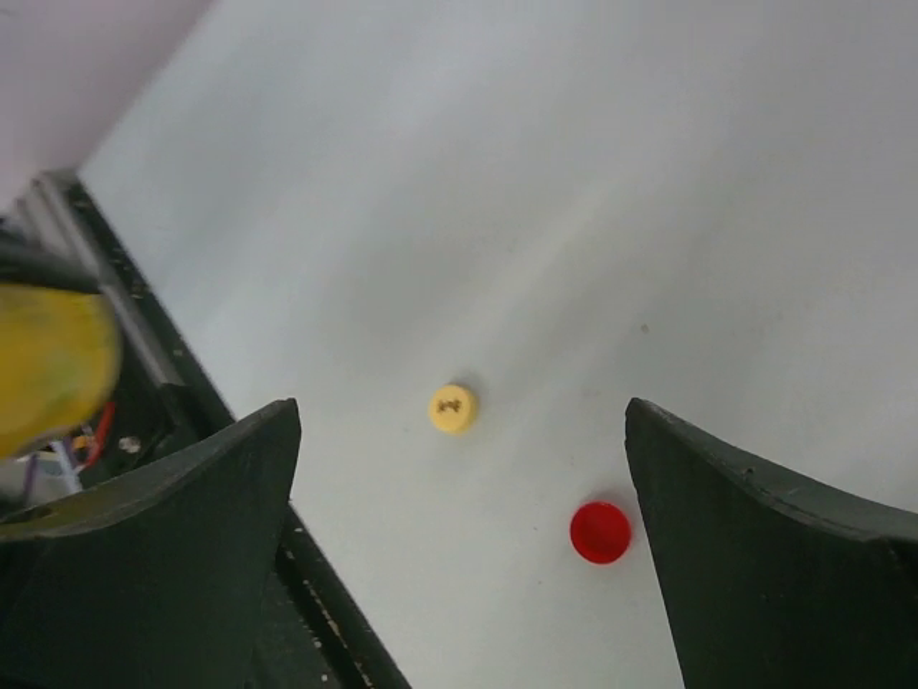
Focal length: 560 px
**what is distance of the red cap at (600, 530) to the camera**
30.5 cm.

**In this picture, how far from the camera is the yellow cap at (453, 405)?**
35.7 cm.

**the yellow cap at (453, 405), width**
3.1 cm.

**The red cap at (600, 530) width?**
3.2 cm.

